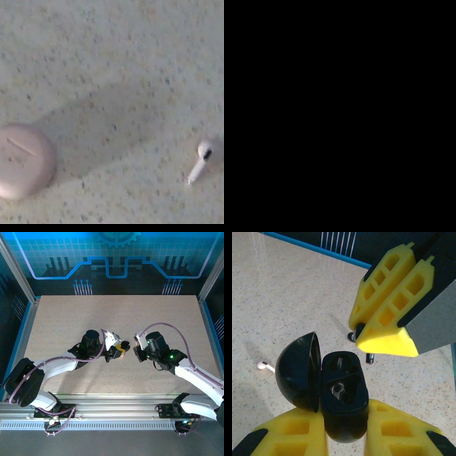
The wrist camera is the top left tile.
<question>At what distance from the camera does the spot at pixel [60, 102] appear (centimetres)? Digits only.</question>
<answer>28.3</answer>
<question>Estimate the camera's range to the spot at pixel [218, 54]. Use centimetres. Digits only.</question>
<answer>30.9</answer>
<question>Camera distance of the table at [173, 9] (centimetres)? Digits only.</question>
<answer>32.4</answer>
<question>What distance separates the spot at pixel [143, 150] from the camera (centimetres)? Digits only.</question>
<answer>27.2</answer>
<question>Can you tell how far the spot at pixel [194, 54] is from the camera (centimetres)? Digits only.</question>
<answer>30.8</answer>
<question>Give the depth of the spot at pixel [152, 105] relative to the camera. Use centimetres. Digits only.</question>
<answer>28.7</answer>
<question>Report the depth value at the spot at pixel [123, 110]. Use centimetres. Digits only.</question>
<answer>28.4</answer>
